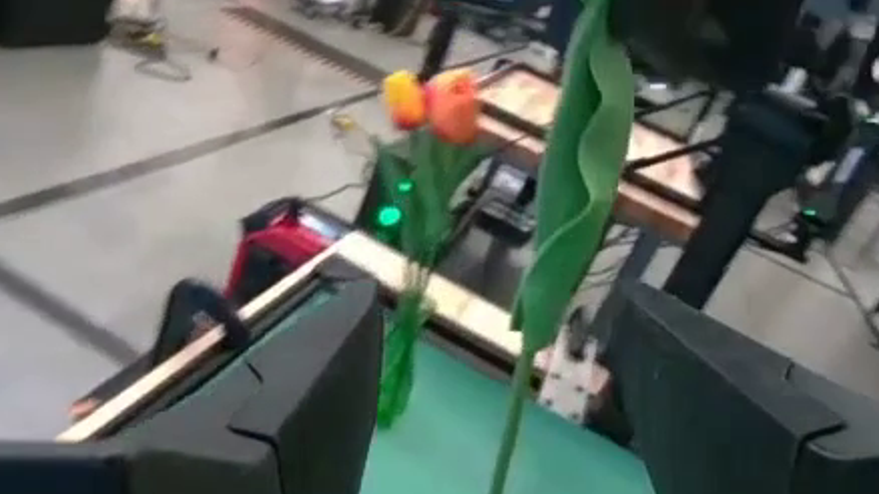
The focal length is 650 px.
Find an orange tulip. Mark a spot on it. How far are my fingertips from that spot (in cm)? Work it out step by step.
Where the fingertips would meet: at (506, 314), depth ~ 11.0 cm
Orange tulip: at (404, 93), depth ~ 50.3 cm
Ahead = object depth - fingertip depth = 50.3 - 11.0 = 39.3 cm
Right of the fingertips ~ -4.2 cm
Down from the fingertips ~ -10.2 cm
Distance = sqrt(ahead**2 + right**2 + down**2) = sqrt(39.3**2 + (-4.2)**2 + (-10.2)**2) = 40.8 cm
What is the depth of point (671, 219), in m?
1.638
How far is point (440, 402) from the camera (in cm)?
66.4
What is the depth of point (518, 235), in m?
2.783
